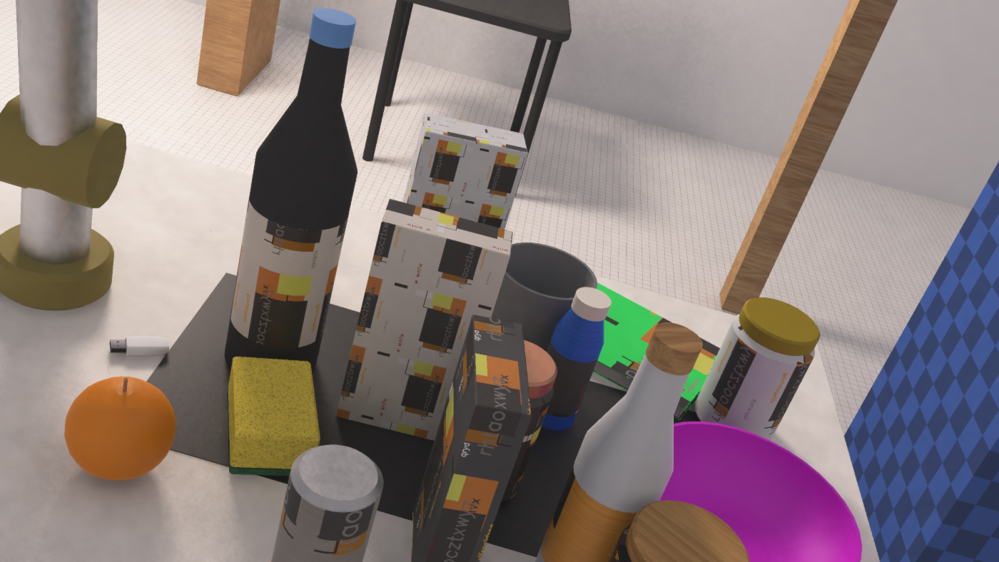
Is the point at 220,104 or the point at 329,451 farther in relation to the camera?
the point at 220,104

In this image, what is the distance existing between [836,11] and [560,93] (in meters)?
0.890

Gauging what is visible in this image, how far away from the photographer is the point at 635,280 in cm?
252.6

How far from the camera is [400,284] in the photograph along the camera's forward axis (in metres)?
0.772

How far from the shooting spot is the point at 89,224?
86.1cm

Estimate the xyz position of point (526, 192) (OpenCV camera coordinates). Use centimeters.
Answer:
(7.3, -23.5, 278.1)

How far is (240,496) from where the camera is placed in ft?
2.432

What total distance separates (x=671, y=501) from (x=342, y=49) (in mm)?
376

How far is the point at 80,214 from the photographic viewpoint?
33.17 inches

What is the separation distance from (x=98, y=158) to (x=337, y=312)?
253mm

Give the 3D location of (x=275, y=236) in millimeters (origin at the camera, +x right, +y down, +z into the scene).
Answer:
(-166, -33, 776)

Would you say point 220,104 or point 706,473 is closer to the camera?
point 706,473

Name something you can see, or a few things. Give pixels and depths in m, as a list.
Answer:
- USB stick (140, 346): 0.834 m

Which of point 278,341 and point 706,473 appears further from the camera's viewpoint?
point 706,473

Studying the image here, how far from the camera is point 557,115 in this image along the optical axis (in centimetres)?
330.3

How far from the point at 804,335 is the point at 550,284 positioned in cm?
22.8

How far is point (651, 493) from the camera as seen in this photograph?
65.5 cm

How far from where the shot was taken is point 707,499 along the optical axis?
2.839 feet
